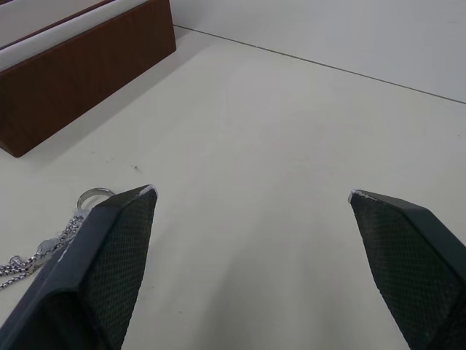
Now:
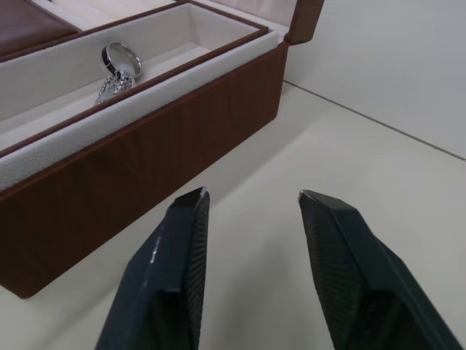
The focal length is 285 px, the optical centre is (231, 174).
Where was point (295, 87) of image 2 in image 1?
[191, 31]
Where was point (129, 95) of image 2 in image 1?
[60, 23]
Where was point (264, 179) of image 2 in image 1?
[166, 82]
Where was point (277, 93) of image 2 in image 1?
[169, 28]
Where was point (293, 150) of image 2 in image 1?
[186, 65]
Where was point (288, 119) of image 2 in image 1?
[184, 49]
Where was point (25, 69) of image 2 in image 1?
out of view
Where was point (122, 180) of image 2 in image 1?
[66, 78]
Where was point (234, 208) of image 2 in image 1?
[146, 98]
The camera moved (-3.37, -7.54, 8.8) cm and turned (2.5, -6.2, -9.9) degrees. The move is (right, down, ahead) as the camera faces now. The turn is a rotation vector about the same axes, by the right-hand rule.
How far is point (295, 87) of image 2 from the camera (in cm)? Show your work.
Match in image 1: (191, 31)
Lens distortion: small
Corrected for the turn = (191, 31) rotated by (-2.5, 6.2, 9.9) degrees = (246, 45)
Parallax in x = 246 - 295 = -49 px
Pixels from centre = 246 - 231 = 15 px
Depth = (focal length * move right - pixels from centre * move ahead) / parallax = (285 * (-3.37) - 15 * 8.8) / (-49) = (-960.45 - 132) / (-49) = -1092.45 / (-49) = 22.3 cm
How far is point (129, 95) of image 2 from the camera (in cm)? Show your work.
Match in image 1: (60, 23)
Lens distortion: small
Corrected for the turn = (60, 23) rotated by (-2.5, 6.2, 9.9) degrees = (127, 23)
Parallax in y = 23 - 95 = -72 px
Pixels from centre = 23 - 174 = -151 px
Depth = (focal length * move down - pixels from centre * move ahead) / parallax = (285 * (-7.54) - (-151) * 8.8) / (-72) = (-2148.9 - (-1328.8)) / (-72) = -820.1 / (-72) = 11.4 cm
